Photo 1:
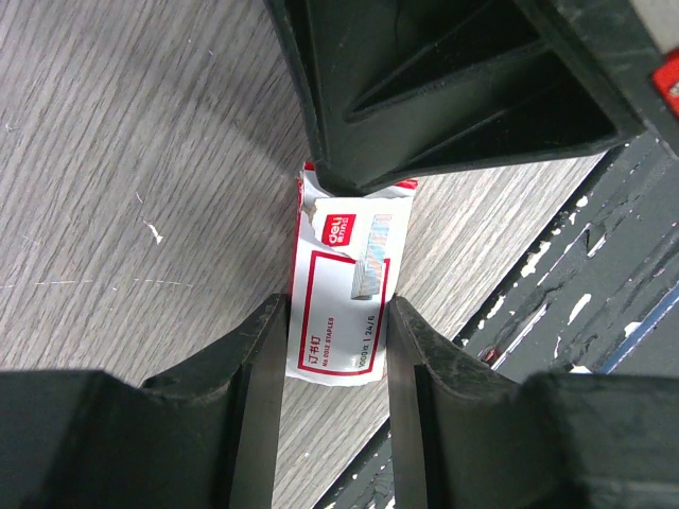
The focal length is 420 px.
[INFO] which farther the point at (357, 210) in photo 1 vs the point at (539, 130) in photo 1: point at (357, 210) in photo 1
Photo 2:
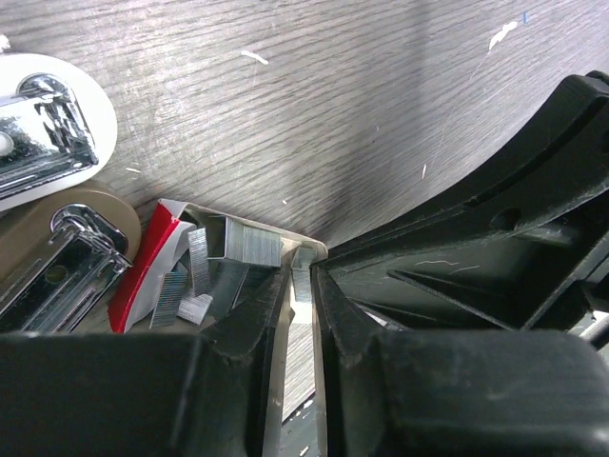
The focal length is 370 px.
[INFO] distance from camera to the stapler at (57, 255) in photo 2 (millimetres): 83
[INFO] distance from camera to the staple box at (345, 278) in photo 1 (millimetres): 130
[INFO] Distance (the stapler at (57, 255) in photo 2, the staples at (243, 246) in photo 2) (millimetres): 54
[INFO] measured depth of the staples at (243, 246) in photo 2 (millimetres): 123
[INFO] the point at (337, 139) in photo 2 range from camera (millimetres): 149
